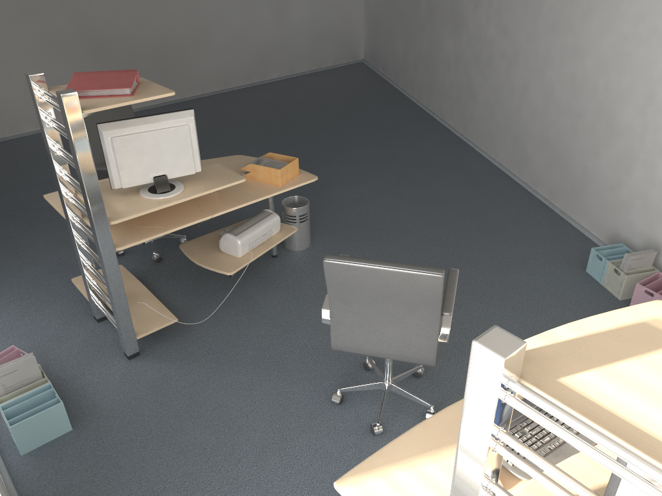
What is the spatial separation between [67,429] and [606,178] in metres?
3.92

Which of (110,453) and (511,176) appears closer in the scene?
(110,453)

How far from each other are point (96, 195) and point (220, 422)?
1303mm

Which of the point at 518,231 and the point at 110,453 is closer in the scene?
the point at 110,453

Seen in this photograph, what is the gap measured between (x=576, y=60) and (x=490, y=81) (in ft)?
4.48

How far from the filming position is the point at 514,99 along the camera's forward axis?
5.34 meters

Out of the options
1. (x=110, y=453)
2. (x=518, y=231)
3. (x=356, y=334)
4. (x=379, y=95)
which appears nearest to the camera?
(x=356, y=334)

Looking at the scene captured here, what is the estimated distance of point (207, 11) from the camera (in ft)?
25.1

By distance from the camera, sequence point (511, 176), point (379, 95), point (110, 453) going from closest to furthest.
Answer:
point (110, 453)
point (511, 176)
point (379, 95)

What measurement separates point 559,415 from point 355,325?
158 cm

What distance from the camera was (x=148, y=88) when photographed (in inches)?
116

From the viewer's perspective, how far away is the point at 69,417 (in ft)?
9.79

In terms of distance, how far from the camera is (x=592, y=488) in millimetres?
1568

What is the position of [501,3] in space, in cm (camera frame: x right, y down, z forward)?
(159, -228, 535)

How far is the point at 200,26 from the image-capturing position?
7664 millimetres

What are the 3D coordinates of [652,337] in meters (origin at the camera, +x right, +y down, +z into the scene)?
(0.68, 0.19, 1.21)

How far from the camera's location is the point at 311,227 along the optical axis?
472cm

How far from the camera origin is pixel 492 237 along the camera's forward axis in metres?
4.53

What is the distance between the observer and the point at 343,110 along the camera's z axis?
7434mm

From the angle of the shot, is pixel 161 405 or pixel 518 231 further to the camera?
pixel 518 231

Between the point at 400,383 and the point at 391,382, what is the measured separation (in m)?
0.18

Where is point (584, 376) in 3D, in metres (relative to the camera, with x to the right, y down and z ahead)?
(0.49, 0.25, 1.11)

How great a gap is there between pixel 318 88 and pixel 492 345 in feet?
25.4
